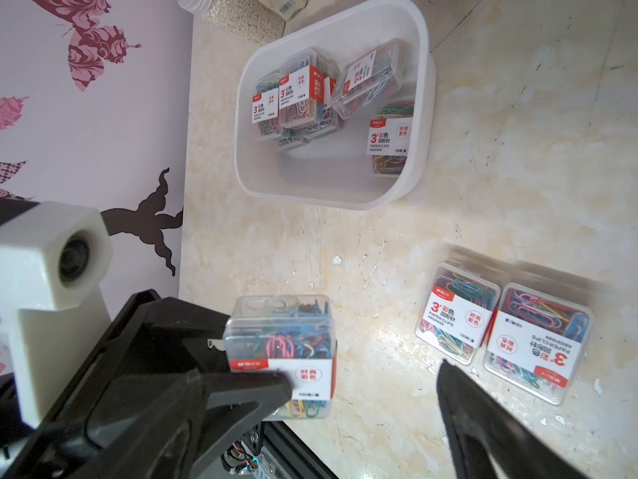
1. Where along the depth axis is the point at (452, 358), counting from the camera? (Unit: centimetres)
Around 25.6 centimetres.
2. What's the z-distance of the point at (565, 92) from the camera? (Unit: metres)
The camera is 0.193 metres from the point at (565, 92).
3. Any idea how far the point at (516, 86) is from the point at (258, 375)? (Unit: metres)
Roughly 0.270 metres in a straight line.
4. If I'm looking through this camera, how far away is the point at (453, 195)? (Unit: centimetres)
24.6 centimetres from the camera.
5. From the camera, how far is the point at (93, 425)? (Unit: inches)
That's 4.4 inches.
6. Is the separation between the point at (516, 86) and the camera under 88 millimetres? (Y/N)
N
